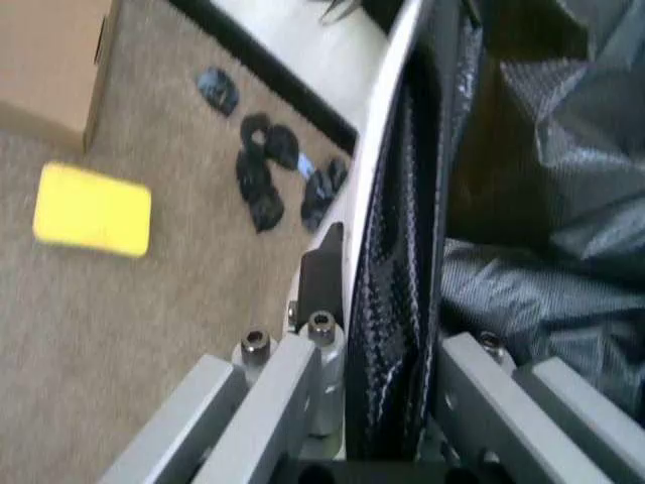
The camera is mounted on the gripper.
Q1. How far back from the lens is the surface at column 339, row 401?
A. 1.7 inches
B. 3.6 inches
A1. B. 3.6 inches

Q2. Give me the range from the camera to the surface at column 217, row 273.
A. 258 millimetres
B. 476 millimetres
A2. B. 476 millimetres

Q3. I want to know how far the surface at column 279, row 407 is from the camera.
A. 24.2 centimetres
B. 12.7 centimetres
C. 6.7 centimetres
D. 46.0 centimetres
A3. C. 6.7 centimetres

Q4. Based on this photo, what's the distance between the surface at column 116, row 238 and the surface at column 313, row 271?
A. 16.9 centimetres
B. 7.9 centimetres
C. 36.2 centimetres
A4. C. 36.2 centimetres

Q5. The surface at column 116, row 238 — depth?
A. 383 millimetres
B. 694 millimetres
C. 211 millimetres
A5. A. 383 millimetres

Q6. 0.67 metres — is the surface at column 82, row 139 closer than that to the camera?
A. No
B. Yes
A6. B. Yes

